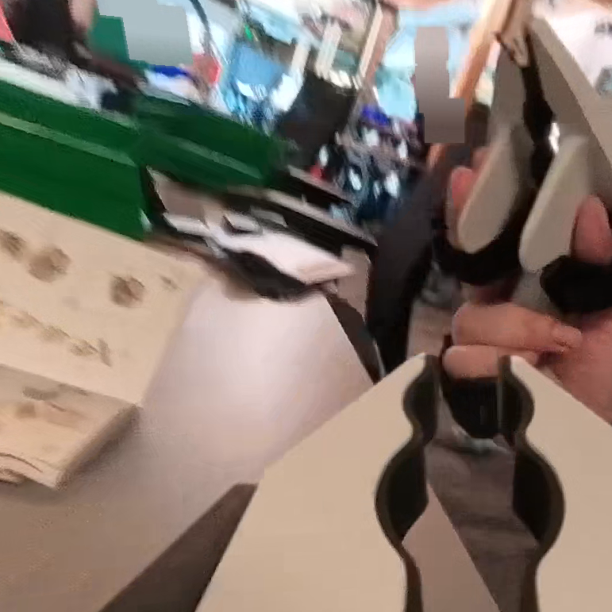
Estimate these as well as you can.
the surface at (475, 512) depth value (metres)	1.70
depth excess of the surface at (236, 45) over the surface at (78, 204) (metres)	5.03
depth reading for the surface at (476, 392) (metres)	0.26
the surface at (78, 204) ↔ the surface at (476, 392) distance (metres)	0.32
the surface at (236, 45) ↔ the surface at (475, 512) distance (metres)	4.60
